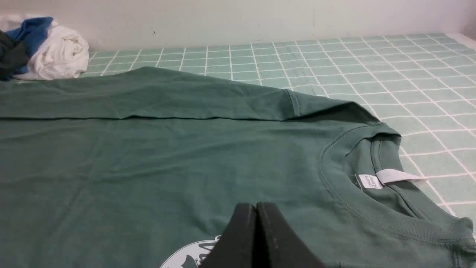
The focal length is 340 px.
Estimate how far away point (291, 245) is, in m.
0.09
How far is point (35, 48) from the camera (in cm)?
64.0
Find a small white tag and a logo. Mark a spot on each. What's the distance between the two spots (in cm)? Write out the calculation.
Small white tag: pixel (370, 183), depth ~ 35.5 cm
Logo: pixel (187, 258), depth ~ 28.9 cm
Gap across the image ~ 18.9 cm
Depth gap = 35.5 - 28.9 = 6.6 cm
Distance = sqrt(gap across the image**2 + depth gap**2) = sqrt(18.9**2 + 6.6**2) = 20.0 cm
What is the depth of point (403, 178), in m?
0.36
